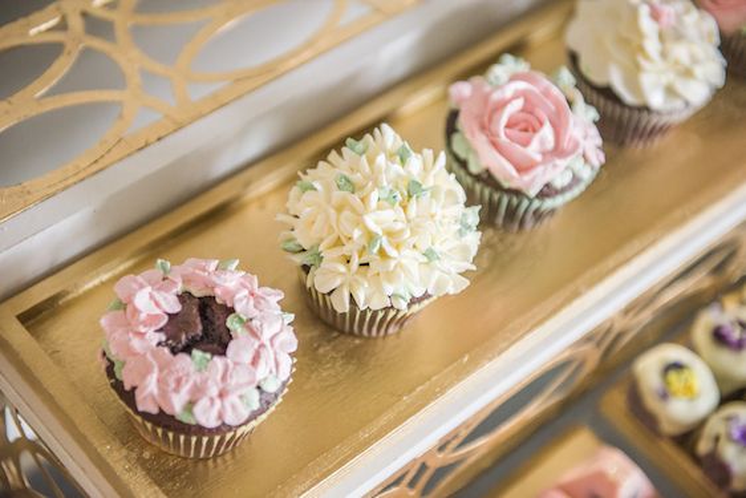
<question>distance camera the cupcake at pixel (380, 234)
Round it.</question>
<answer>about 56 centimeters</answer>
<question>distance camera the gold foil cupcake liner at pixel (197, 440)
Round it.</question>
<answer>about 55 centimeters</answer>
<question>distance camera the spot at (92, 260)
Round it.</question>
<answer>about 60 centimeters</answer>
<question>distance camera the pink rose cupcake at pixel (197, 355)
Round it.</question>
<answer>about 53 centimeters</answer>
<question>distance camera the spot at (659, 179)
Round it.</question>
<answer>about 67 centimeters</answer>
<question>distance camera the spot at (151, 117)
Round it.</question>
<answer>about 62 centimeters</answer>
